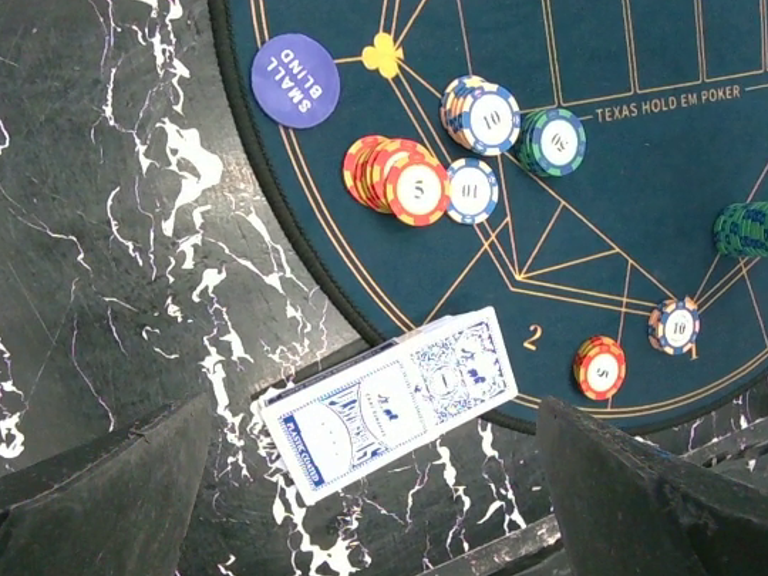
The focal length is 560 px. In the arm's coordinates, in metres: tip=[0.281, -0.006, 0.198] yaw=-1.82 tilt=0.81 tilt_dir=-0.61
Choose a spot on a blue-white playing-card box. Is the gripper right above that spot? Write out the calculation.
Blue-white playing-card box: pixel (343, 423)
Going straight down, the gripper lands at: (262, 333)
Error right in the picture ≈ 0.043 m
Error up in the picture ≈ -0.051 m
Picture right, in the arm's axes = (cos(yaw), sin(yaw)) = (cos(-1.82), sin(-1.82)) = (-0.247, -0.969)
Picture up, in the arm's axes = (-sin(yaw), cos(yaw)) = (0.969, -0.247)
Move = error right × picture right + error up × picture up = 0.043 × (-0.247, -0.969) + (-0.051) × (0.969, -0.247) = (-0.060, -0.029) m
Target = tip + move = (0.281, -0.006) + (-0.060, -0.029) = (0.221, -0.035) m
Distance to move = √((-0.060)² + (-0.029)²) = 0.067 m
Lined up (within 0.02 m)? 0.067 ≥ 0.02, so no
